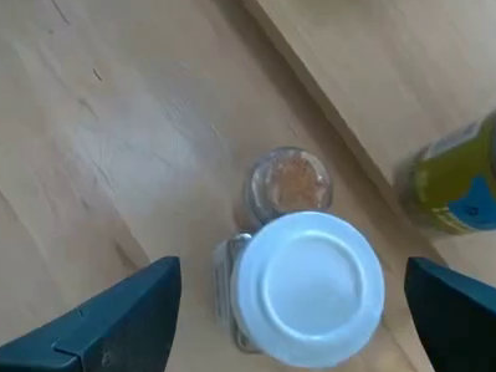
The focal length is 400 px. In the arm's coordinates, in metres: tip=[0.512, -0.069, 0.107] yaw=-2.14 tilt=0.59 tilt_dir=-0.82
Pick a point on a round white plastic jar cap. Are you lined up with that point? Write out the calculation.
Round white plastic jar cap: pixel (308, 284)
Going straight down, the gripper lands at: (291, 272)
Gap right in the image ~ 0.004 m
Gap up in the image ~ -0.003 m
Image right, in the arm's axes = (cos(yaw), sin(yaw)) = (cos(-2.14), sin(-2.14)) = (-0.539, -0.842)
Image up, in the arm's axes = (-sin(yaw), cos(yaw)) = (0.842, -0.539)
Move = gap right * image right + gap up * image up = 0.004 * (-0.539, -0.842) + (-0.003) * (0.842, -0.539) = (-0.005, -0.002) m
Goal = tip + move = (0.512, -0.069) + (-0.005, -0.002) = (0.507, -0.071) m
Length of the move = sqrt((-0.005)**2 + (-0.002)**2) = 0.005 m
Lined up (within 0.02 m)? 0.005 < 0.02, so yes
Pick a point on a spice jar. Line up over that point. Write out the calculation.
Spice jar: pixel (287, 188)
Going straight down, the gripper lands at: (291, 272)
Gap right in the image ~ 0.010 m
Gap up in the image ~ 0.036 m
Image right, in the arm's axes = (cos(yaw), sin(yaw)) = (cos(-2.14), sin(-2.14)) = (-0.539, -0.842)
Image up, in the arm's axes = (-sin(yaw), cos(yaw)) = (0.842, -0.539)
Move = gap right * image right + gap up * image up = 0.010 * (-0.539, -0.842) + 0.036 * (0.842, -0.539) = (0.025, -0.028) m
Goal = tip + move = (0.512, -0.069) + (0.025, -0.028) = (0.537, -0.097) m
Length of the move = sqrt(0.025**2 + (-0.028)**2) = 0.038 m
Lined up before moving (within 0.02 m)? 0.038 >= 0.02, so no
